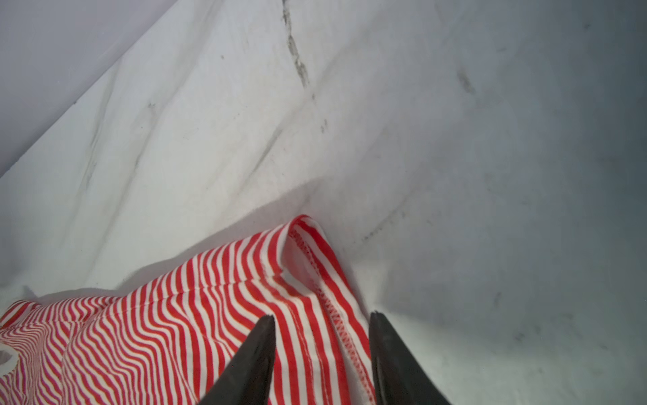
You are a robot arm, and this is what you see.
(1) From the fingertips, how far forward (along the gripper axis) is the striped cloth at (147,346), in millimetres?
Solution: 41 millimetres.
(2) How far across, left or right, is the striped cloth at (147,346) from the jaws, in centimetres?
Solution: 12.4 centimetres to the left.
